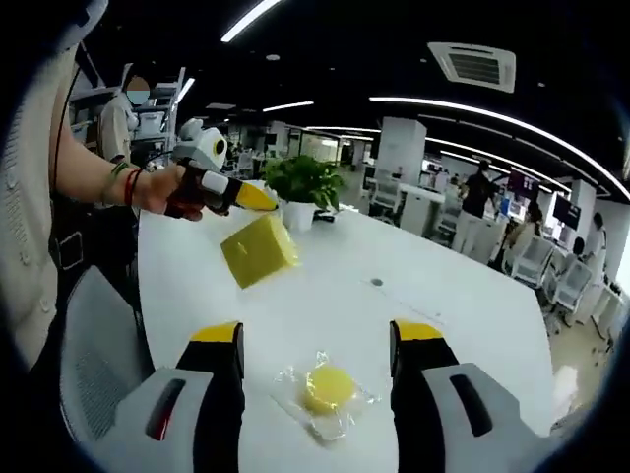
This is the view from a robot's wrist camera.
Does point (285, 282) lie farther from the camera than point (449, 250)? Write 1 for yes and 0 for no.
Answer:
0
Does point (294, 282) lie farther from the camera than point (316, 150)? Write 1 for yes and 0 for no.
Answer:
0
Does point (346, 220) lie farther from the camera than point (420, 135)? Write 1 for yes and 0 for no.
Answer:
0
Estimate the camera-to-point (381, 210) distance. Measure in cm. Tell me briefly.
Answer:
346.1 cm or so.
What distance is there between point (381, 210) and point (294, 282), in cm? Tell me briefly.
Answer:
Around 317.6 cm.
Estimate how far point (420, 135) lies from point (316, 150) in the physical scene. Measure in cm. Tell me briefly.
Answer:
Around 306.6 cm.
